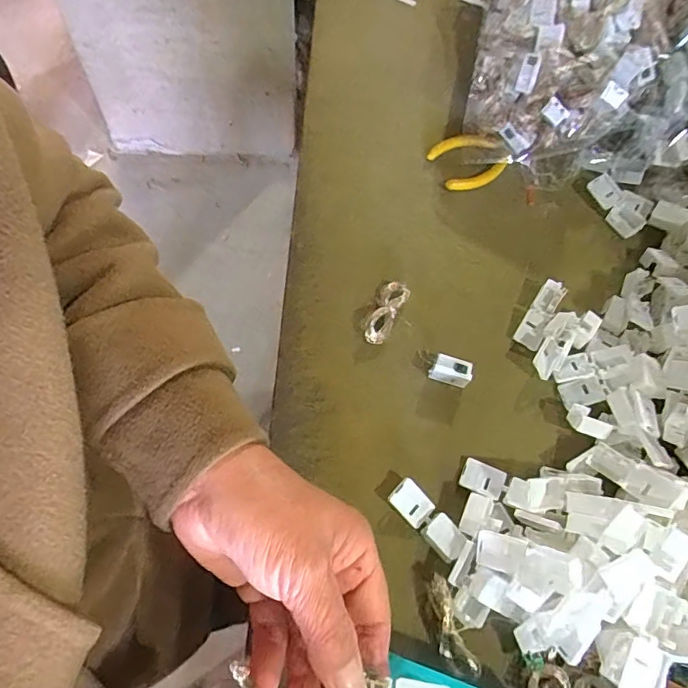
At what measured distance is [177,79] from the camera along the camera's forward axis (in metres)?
1.047

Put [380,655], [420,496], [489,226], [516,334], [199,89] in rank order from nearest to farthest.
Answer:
[380,655]
[420,496]
[516,334]
[489,226]
[199,89]

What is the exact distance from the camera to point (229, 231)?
3.982 feet

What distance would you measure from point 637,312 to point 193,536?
13.19 inches

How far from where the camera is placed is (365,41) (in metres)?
0.496

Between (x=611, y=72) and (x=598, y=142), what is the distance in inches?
2.29

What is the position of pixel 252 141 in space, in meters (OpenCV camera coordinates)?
(-0.216, -0.476, 1.200)

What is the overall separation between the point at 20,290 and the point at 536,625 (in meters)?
0.289

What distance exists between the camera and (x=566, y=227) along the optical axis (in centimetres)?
41.1

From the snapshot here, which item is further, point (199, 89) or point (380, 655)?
point (199, 89)

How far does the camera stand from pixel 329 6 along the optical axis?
49.8 centimetres

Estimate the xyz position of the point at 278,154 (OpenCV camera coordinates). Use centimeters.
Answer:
(-15.9, -46.1, 124.1)

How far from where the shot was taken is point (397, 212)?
0.408 meters

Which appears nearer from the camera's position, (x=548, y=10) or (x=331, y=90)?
(x=548, y=10)

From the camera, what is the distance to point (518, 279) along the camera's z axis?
0.390m

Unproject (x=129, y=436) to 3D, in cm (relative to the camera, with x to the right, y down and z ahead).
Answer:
(-10.3, 4.5, 24.7)

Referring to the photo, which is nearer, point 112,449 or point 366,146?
point 112,449

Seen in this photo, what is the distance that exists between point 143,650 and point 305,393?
0.212 metres

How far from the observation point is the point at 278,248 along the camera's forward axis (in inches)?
46.38

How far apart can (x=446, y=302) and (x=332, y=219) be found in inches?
4.37

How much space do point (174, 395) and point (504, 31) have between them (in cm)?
37.7

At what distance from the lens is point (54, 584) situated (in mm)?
191

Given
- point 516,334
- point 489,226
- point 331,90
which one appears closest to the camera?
point 516,334
